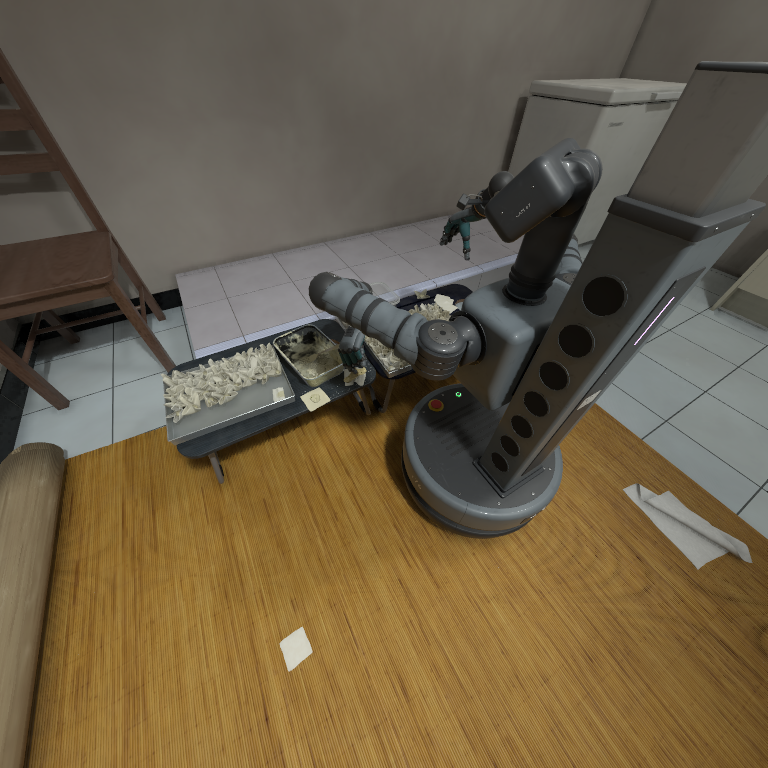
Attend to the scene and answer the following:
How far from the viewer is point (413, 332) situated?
534mm

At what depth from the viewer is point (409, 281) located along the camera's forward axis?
60.99 inches

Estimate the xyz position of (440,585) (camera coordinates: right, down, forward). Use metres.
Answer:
(0.153, 0.544, 0.821)

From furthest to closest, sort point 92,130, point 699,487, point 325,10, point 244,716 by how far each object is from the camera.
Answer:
point 325,10, point 92,130, point 699,487, point 244,716

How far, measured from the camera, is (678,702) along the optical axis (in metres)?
0.682

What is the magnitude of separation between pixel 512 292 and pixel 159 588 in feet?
3.668

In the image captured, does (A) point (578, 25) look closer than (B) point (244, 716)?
No

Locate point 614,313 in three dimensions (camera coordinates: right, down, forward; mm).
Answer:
(294, -90, 388)

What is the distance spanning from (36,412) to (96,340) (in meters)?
0.428

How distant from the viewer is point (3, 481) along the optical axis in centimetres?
85.7

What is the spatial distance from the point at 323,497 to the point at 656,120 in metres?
2.678

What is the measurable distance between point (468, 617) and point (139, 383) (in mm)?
1472

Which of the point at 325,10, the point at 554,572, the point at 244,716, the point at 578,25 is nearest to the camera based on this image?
the point at 244,716

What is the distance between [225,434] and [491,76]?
2.292 metres

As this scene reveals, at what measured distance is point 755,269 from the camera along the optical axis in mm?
1532

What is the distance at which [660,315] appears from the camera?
411 millimetres

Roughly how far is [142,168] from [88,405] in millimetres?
986

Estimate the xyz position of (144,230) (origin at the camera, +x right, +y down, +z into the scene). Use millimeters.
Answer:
(-1086, -696, 1378)

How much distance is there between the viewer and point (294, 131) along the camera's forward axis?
141.7 centimetres

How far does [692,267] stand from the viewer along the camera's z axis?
1.156 feet

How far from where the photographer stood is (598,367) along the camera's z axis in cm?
43.6

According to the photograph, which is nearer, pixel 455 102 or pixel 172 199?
pixel 172 199

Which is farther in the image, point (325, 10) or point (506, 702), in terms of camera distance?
point (325, 10)
